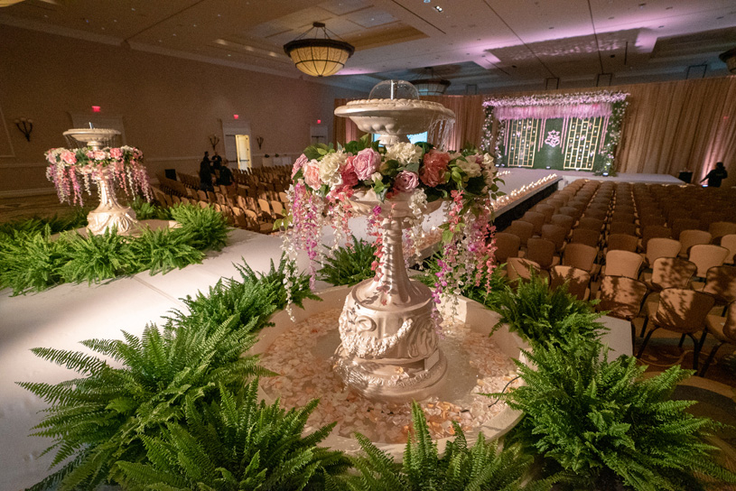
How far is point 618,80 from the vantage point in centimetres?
1617

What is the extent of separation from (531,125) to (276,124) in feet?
39.5

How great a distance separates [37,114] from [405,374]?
13412 millimetres

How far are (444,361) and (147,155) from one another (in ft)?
45.7

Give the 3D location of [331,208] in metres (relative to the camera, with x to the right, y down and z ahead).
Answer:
(-0.19, -0.19, 1.80)

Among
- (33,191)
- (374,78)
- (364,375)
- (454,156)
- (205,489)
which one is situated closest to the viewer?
(205,489)

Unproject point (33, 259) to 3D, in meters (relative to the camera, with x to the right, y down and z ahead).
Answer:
(-3.12, 0.13, 3.25)

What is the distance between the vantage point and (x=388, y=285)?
202cm

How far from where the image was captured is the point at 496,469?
1.24 metres

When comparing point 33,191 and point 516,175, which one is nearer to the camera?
point 33,191

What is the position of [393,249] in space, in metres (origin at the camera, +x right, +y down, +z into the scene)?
(0.14, 0.02, 1.98)

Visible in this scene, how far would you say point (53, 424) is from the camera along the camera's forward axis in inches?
58.9

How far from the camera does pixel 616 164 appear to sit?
1466 cm

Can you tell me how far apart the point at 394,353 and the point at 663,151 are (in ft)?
56.1

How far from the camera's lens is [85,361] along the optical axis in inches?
64.1

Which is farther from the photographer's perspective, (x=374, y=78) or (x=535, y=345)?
(x=374, y=78)

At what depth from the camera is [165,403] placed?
149 centimetres

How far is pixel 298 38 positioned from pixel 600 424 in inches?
498

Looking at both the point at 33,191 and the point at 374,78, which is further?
the point at 374,78

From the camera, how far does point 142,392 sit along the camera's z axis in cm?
154

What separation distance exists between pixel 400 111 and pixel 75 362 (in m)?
1.88

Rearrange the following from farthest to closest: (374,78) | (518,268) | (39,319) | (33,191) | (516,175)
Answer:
(374,78) > (516,175) > (33,191) > (518,268) > (39,319)

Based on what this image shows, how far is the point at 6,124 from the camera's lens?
377 inches
